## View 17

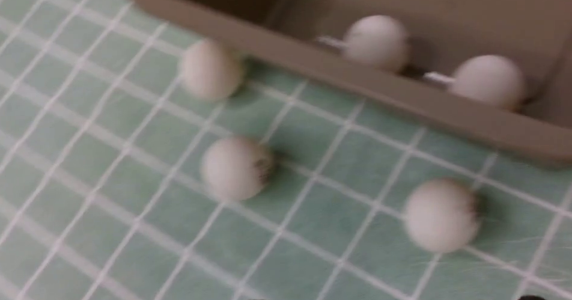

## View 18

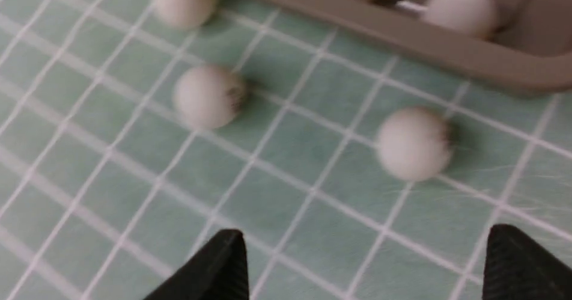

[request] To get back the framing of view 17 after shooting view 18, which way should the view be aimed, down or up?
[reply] Up
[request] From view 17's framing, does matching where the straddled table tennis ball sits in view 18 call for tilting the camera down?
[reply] Yes
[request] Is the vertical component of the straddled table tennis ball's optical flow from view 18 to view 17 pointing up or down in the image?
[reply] Down
